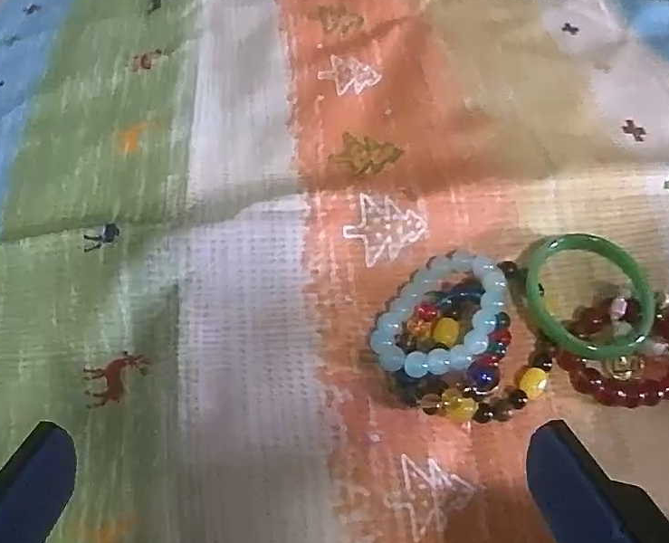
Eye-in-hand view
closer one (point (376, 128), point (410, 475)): point (410, 475)
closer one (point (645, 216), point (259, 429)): point (259, 429)
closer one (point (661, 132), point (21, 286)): point (21, 286)
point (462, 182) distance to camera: 29.7 cm
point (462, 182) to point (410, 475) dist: 15.7 cm
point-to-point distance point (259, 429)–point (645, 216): 24.7 cm
